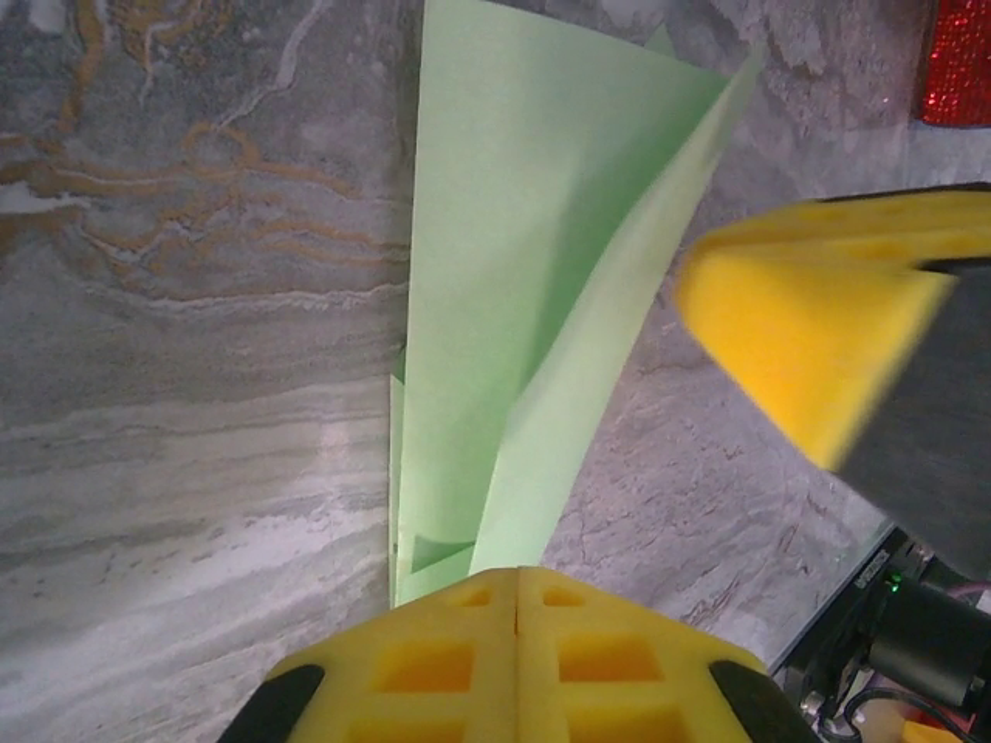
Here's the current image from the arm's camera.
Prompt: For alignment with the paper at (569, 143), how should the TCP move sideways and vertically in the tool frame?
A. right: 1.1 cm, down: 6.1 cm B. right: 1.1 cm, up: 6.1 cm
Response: B.

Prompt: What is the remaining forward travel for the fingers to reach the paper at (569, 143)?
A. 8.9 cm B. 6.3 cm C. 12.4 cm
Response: B.

